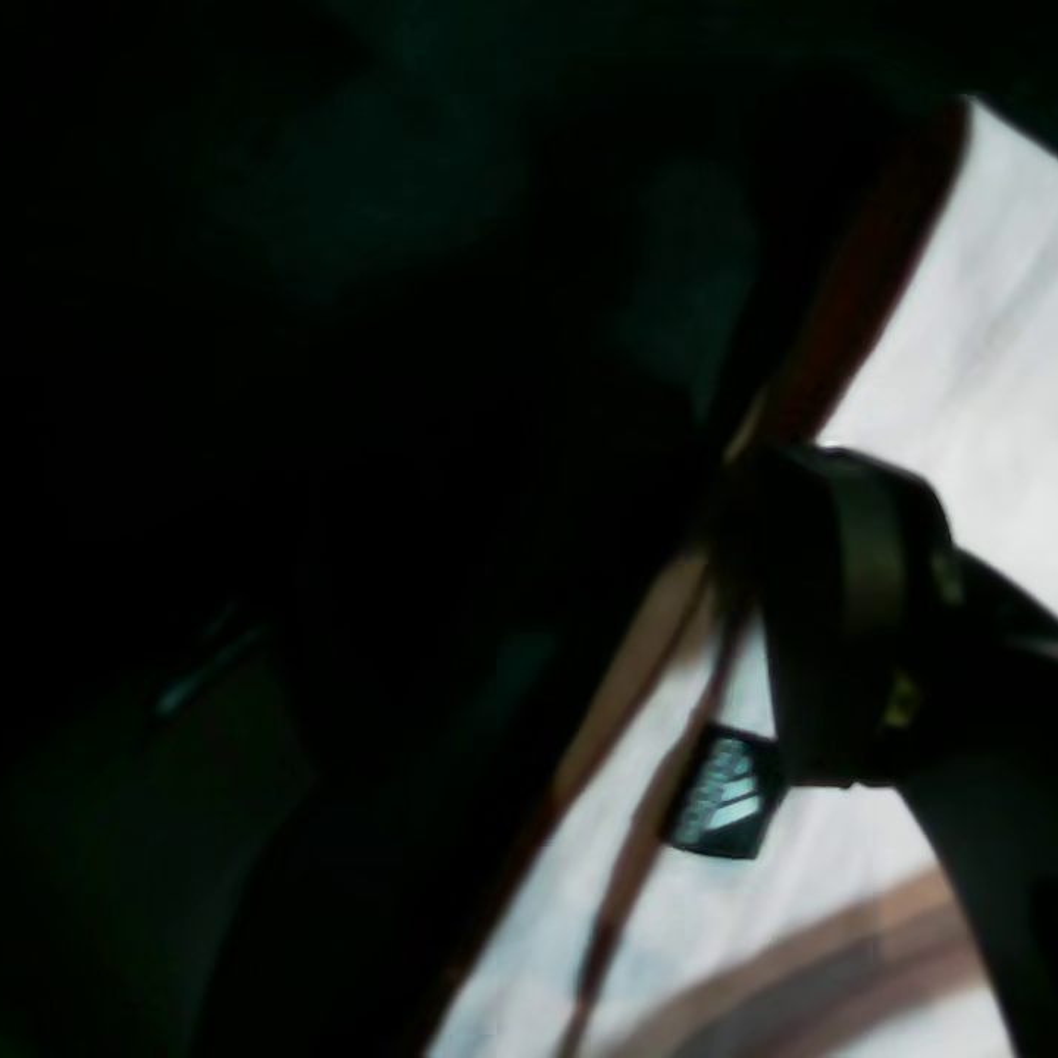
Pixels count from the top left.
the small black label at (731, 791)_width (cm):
1.1
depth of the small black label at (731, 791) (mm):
95
